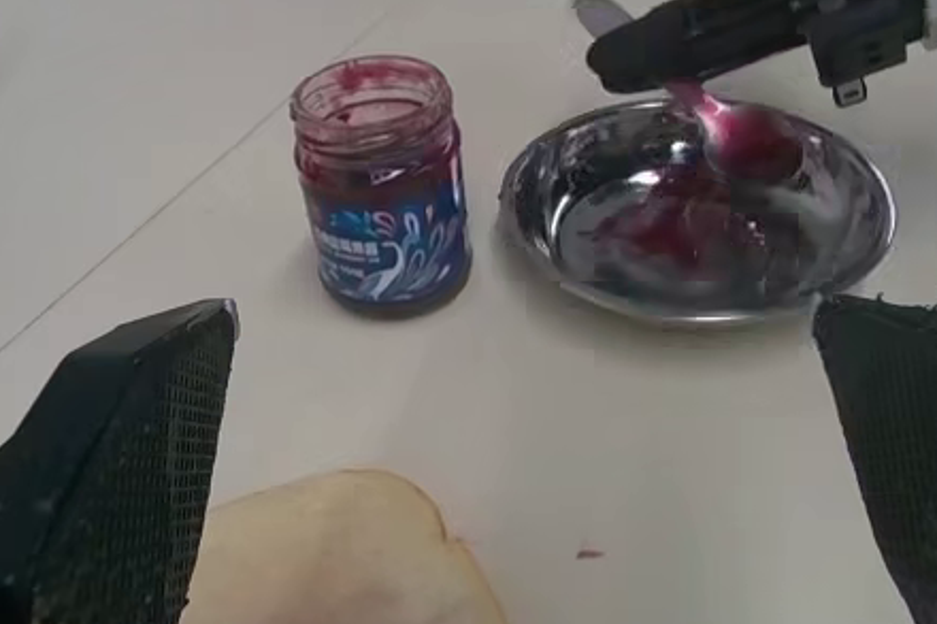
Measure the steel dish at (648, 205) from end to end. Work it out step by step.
Physical size: about 13.8 cm
Opposite edges: (501, 205), (895, 205)
Apparent size = 895 - 501 = 394 px
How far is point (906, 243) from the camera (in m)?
0.315
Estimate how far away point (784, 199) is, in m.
0.330
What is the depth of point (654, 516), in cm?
23.3
